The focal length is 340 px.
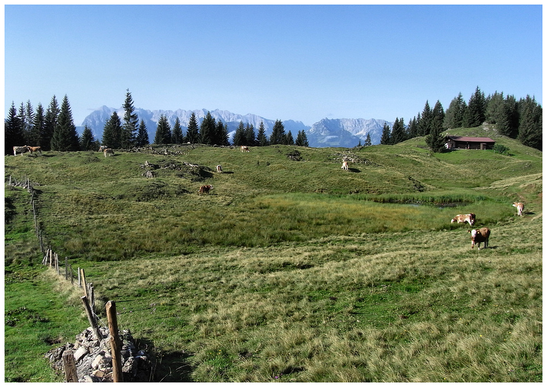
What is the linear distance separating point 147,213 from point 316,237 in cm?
1831

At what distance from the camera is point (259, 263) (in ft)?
70.7

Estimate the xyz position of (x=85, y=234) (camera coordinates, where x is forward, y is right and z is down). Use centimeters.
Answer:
(2759, -1536, 338)

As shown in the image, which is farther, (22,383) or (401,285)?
(401,285)

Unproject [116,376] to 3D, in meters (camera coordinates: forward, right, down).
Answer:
(8.02, -3.73, 4.36)

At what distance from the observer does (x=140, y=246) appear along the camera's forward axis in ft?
87.2

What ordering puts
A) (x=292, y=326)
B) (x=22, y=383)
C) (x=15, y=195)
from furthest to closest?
(x=15, y=195)
(x=292, y=326)
(x=22, y=383)

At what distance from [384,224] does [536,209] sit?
20.7 m

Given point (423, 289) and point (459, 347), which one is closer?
point (459, 347)

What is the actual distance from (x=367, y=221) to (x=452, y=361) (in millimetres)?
28315

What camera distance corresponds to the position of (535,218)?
113 ft

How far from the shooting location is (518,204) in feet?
126

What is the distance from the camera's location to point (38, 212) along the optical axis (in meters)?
32.2

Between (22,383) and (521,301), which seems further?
(521,301)

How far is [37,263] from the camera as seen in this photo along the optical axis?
22141 mm

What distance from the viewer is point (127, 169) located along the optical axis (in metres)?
60.9

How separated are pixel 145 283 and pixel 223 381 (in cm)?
1081

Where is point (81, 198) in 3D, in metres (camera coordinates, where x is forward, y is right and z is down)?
(38.75, -22.08, 0.60)

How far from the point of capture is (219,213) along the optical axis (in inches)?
1475

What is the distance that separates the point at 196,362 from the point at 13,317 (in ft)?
28.8

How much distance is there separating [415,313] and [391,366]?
4.62 m

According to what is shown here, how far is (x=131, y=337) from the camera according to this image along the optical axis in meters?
11.1

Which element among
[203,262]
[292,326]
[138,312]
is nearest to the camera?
[292,326]
